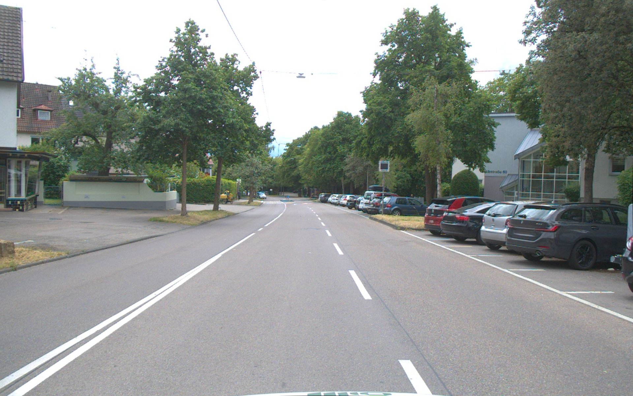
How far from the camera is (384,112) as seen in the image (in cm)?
3759

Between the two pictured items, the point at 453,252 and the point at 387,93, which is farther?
the point at 387,93

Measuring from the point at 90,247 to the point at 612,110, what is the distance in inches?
642

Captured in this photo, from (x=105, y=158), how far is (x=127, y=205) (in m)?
3.66

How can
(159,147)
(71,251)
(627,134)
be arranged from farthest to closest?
1. (159,147)
2. (627,134)
3. (71,251)

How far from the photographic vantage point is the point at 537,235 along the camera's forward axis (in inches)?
474

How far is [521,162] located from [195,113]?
1176 inches

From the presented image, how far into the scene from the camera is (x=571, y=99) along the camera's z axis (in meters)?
13.9

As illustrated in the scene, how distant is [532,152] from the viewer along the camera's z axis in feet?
148

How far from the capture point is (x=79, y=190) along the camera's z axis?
3556cm

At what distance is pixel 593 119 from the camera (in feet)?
48.5

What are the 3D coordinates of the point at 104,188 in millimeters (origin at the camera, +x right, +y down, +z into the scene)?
(-14842, -417, 36308)

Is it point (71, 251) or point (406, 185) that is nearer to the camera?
point (71, 251)

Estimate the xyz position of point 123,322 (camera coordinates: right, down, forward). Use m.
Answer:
(-2.38, 1.46, 6.39)

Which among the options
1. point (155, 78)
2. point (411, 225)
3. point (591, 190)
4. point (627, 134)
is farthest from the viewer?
point (591, 190)

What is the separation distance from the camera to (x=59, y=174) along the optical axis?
151 feet

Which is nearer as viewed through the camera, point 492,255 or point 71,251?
point 71,251

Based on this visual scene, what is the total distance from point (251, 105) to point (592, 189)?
22.6 m

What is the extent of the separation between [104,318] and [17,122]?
78.5ft

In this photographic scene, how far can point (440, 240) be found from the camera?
18504 millimetres

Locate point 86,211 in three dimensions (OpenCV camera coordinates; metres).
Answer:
(-14.05, 0.93, 31.81)

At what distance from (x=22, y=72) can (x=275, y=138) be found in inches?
623

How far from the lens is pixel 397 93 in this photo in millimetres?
38582
